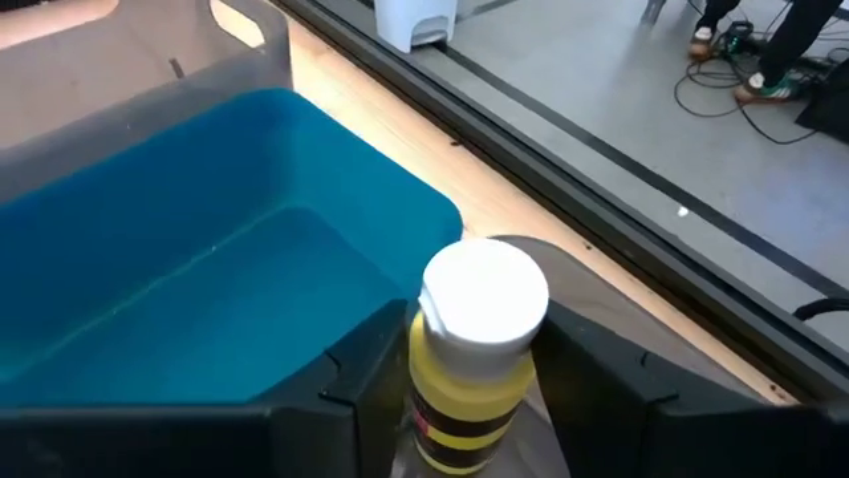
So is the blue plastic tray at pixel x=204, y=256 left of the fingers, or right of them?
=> Left.
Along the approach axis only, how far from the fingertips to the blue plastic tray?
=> 0.105m.
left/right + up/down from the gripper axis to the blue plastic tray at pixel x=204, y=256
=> 0.123m left and 0.028m down.
